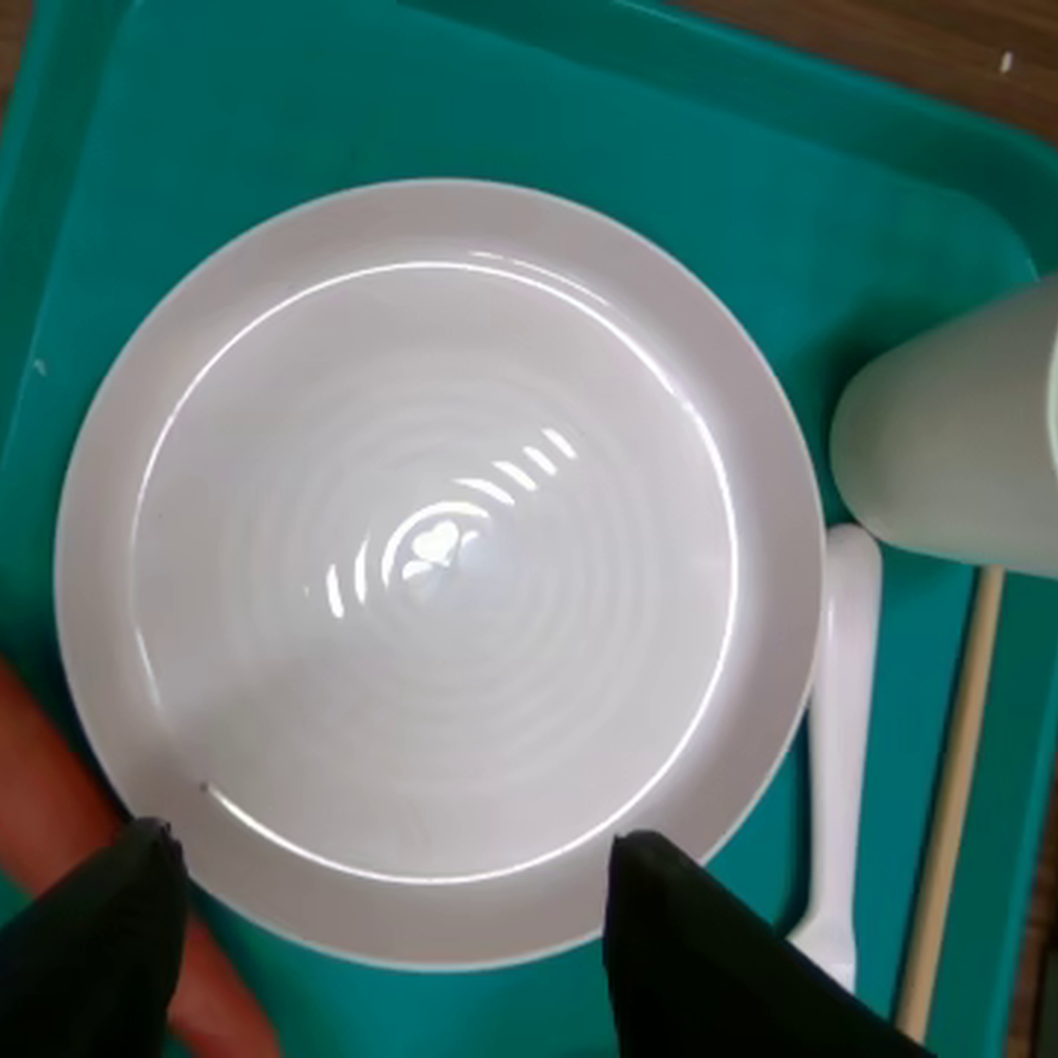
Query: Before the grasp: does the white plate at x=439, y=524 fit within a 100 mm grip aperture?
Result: no
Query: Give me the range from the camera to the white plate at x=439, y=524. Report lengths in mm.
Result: 243
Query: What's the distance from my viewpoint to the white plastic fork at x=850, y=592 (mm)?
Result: 256
